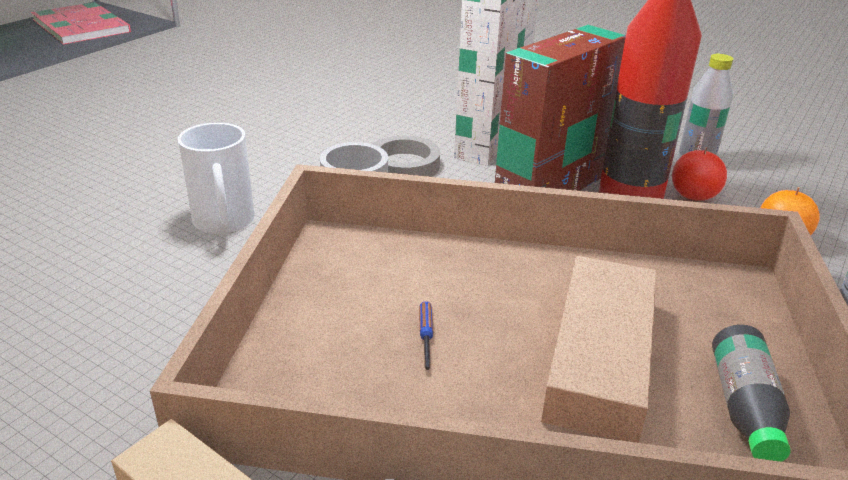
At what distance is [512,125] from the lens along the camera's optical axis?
0.929 metres

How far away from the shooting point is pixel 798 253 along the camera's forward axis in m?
0.806

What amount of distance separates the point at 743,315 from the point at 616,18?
1.110 m

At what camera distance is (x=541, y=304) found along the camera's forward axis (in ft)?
2.672

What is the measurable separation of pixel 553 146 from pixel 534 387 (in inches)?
13.85

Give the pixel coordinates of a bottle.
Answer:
(753, 390)

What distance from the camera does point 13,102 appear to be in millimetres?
1245

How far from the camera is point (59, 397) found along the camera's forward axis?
2.248 feet

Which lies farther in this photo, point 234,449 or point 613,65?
point 613,65

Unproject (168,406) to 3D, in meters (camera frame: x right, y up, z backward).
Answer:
(-0.208, -0.135, -0.599)

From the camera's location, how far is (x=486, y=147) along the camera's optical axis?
1.078m

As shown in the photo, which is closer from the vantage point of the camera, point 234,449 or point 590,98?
point 234,449

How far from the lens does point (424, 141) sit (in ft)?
3.617

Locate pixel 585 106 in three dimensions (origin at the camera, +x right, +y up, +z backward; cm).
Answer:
(20.8, 17.2, -95.2)

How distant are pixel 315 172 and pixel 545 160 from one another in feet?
0.951

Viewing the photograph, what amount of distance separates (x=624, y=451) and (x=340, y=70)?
1.029 m

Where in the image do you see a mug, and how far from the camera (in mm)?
(217,177), 853 mm

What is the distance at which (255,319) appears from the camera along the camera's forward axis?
30.75 inches
